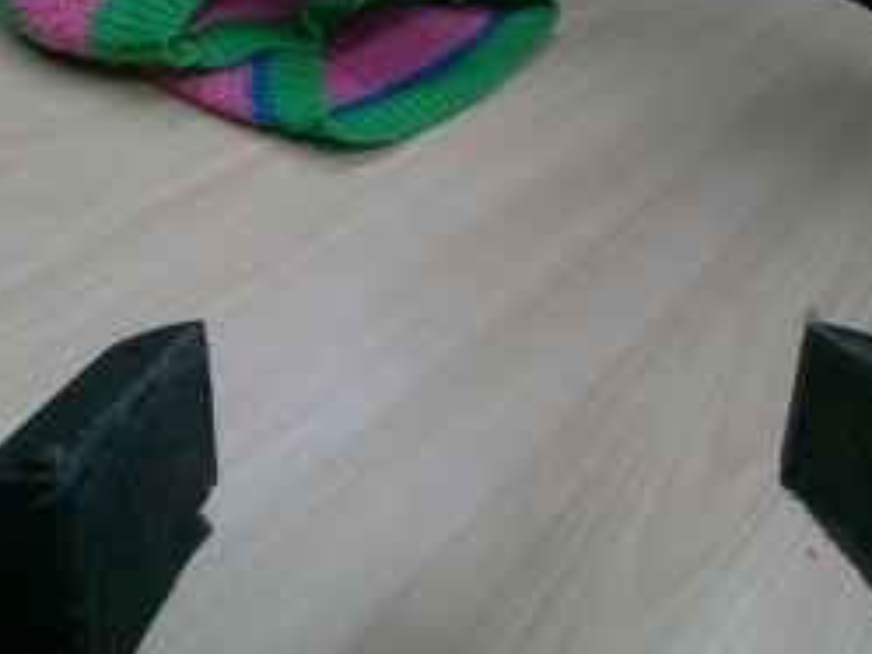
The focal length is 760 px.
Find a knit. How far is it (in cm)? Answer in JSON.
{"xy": [306, 12], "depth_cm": 25.5}
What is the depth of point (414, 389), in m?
0.183
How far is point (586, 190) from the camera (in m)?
0.250
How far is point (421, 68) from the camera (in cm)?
27.3
